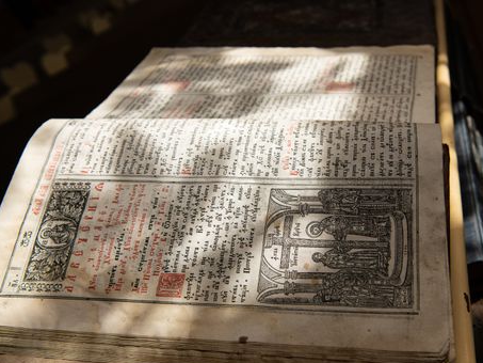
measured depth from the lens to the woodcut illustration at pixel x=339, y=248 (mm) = 685
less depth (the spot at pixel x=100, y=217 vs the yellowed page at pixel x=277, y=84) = spot at pixel x=100, y=217
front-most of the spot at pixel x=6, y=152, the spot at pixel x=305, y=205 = spot at pixel x=305, y=205
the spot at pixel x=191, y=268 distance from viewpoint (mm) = 693
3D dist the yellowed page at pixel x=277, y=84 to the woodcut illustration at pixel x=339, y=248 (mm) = 262
